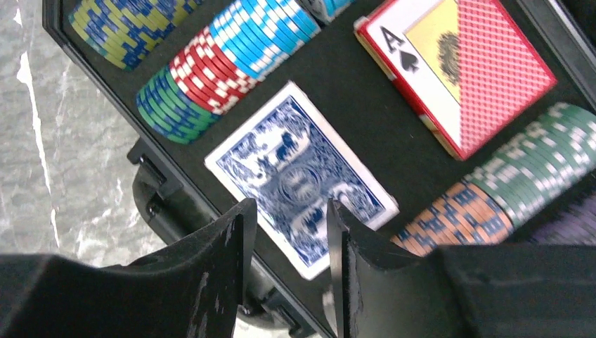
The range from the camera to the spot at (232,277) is 102 millimeters.
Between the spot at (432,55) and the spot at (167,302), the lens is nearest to the spot at (167,302).
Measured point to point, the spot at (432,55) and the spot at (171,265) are 153 millimeters apart.
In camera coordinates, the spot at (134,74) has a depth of 167 millimeters.
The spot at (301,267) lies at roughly 173 millimeters from the camera.
